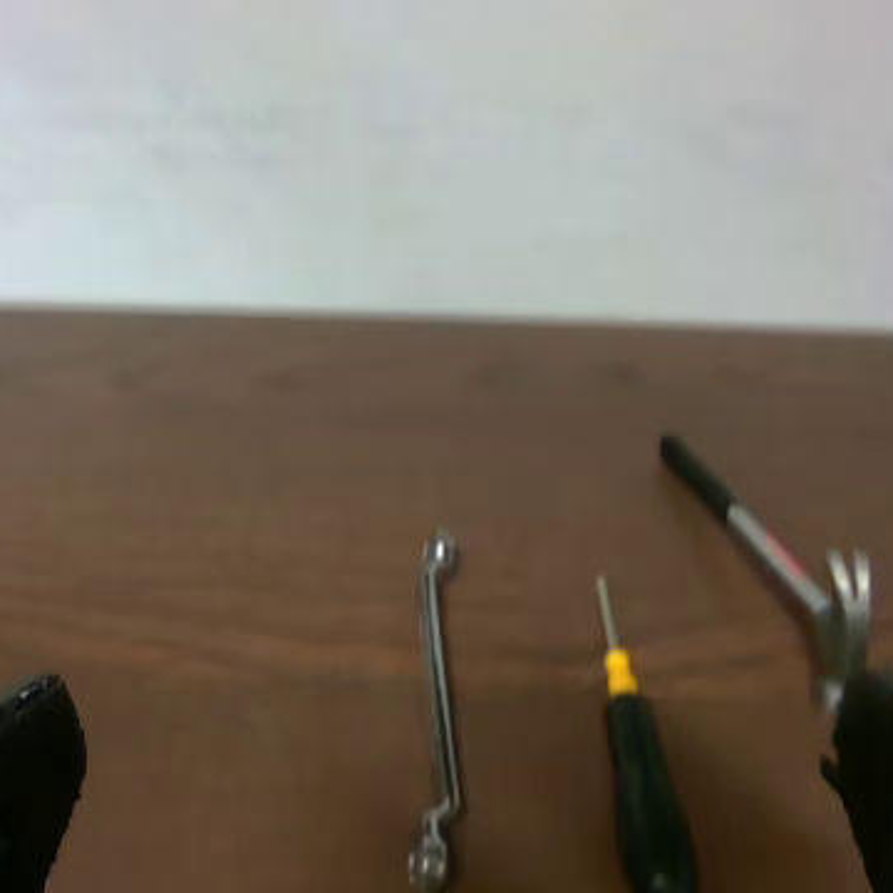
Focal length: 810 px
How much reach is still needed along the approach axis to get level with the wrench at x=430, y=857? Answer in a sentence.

Looking down the gripper's axis, the fingertips are behind the wrench at x=430, y=857 by 10.7 cm.

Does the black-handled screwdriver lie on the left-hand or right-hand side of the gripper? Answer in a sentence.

To line up with the black-handled screwdriver, the gripper must shift right.

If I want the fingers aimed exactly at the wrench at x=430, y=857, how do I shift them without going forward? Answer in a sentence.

Centering the claw on the wrench at x=430, y=857 means moving it 0.4 cm to the left and 15.7 cm down.

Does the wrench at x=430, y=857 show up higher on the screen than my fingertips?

No.

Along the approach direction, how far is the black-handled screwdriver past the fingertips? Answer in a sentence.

In the gripper's forward direction, the gap from the tips to the black-handled screwdriver measures 11.1 cm.

